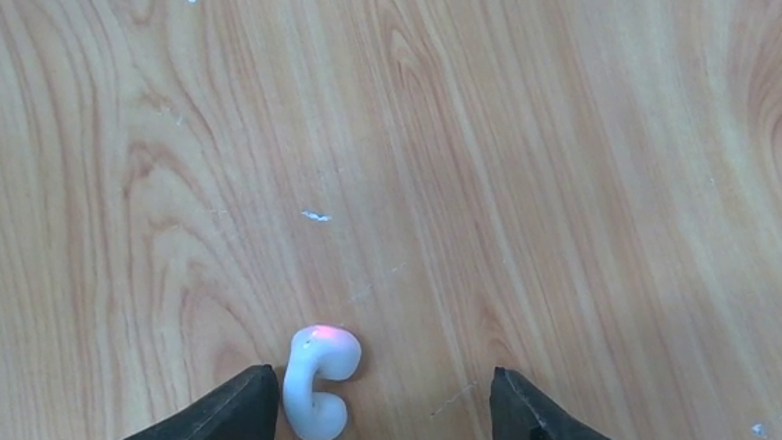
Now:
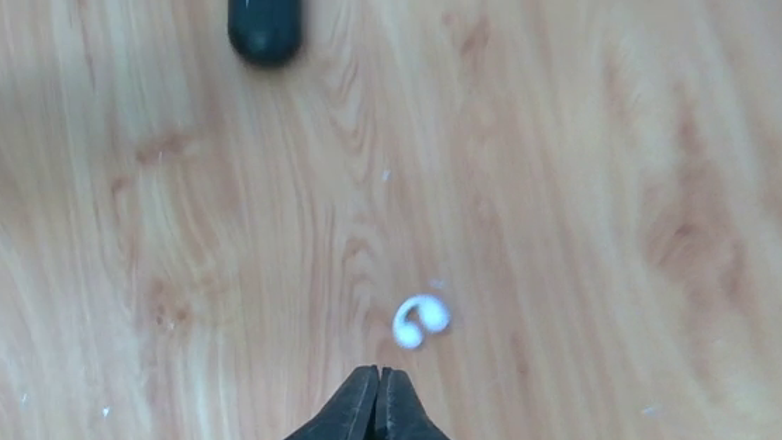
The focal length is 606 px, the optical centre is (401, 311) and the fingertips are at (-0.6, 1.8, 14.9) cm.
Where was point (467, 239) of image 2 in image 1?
[378, 116]
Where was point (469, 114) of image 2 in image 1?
out of view
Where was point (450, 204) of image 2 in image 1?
[336, 42]
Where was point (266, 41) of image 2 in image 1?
out of view
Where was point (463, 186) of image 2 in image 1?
[356, 1]
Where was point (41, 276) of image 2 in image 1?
out of view
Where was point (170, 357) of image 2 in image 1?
out of view
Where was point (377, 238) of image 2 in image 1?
[188, 135]
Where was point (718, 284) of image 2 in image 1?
out of view
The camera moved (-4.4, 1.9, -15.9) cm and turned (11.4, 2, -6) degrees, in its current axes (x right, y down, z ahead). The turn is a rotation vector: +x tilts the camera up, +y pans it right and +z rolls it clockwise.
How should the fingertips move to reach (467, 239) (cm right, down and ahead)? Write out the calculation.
In image 1: (378, 116)
Lens distortion: small
With the camera's turn undone = (378, 116) rotated by (-11.4, -2, 6) degrees = (372, 240)
Disparity in x = 372 - 467 = -95 px
Pixels from centre = 372 - 401 = -29 px
Depth = (focal length × move right - pixels from centre × move ahead) / disparity = (606 × (-4.4) - (-29) × (-15.9)) / (-95) = (-2666.4 - 461.1) / (-95) = -3127.5 / (-95) = 32.9 cm
Right of the camera = (x - centre x) × depth / focal length = (467 - 401) × 32.9 / 606 = 3.6 cm
Down from the camera = (y - centre y) × depth / focal length = (239 - 311) × 32.9 / 606 = -3.9 cm
Offset = (right, down, depth) - fingertips = (3.6, -3.9, 32.9) - (-0.6, 1.8, 14.9) = (4.2, -5.7, 18.0) cm
Is that point where the fingertips would close? no
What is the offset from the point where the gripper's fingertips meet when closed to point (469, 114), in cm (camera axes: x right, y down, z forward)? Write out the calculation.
In image 1: out of view, so can't triangulate
Depth ≈ 33.3 cm
Right of the camera = (x - centre x) × depth / focal length = (469 - 401) × 33.3 / 606 = 3.7 cm
Down from the camera = (y - centre y) × depth / focal length = (114 - 311) × 33.3 / 606 = -10.8 cm
Offset = (right, down, depth) - fingertips = (3.7, -10.8, 33.3) - (-0.6, 1.8, 14.9) = (4.3, -12.6, 18.4) cm
Is that point where the fingertips would close? no
